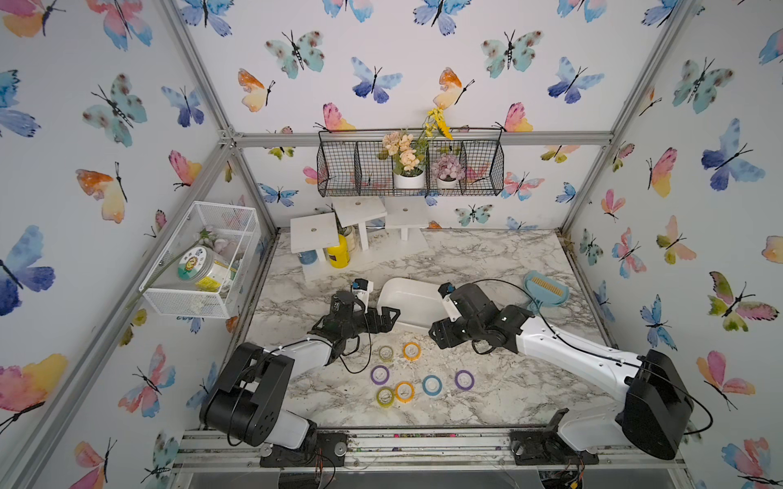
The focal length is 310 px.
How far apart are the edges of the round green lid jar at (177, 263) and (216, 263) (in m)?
0.09
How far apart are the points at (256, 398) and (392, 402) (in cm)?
45.9
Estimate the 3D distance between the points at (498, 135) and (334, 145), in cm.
50.5
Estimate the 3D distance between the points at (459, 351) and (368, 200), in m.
0.55
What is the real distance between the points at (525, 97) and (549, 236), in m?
0.55
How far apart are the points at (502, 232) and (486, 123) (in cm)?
44.5
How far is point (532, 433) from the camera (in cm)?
77.2
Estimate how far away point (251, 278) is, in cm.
115.0
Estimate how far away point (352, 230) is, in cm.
111.5
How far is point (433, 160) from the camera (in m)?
0.91
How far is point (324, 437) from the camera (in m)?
0.78
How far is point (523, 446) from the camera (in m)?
0.75
